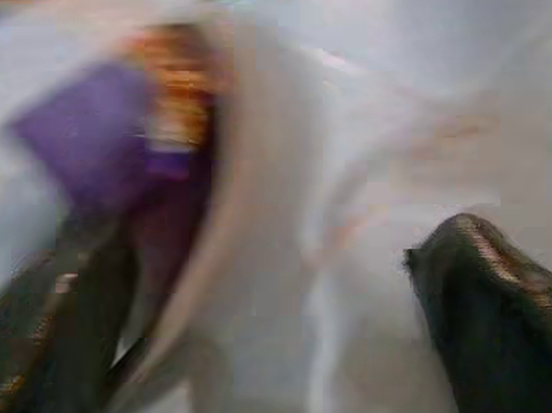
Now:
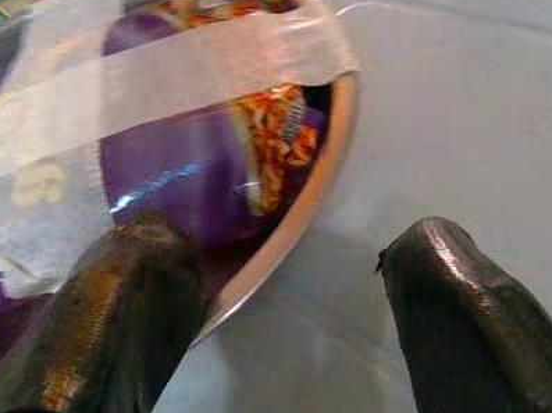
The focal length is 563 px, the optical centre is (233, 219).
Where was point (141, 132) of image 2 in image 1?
moved
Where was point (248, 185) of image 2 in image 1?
moved
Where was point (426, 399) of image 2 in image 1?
on the gripper
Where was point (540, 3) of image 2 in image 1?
out of view
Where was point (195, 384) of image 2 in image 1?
hidden
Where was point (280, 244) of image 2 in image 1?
moved
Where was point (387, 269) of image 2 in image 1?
on the gripper
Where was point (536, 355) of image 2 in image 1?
on the gripper
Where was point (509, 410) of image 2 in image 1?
on the gripper
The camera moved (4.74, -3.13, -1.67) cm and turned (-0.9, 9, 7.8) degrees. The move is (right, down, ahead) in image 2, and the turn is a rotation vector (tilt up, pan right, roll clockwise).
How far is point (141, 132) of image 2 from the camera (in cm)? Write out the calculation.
Same point in image 1: it moved, so can't triangulate
Depth ≈ 12.0 cm
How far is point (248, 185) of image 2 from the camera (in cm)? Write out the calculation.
Same point in image 1: it moved, so can't triangulate
Depth ≈ 11.8 cm
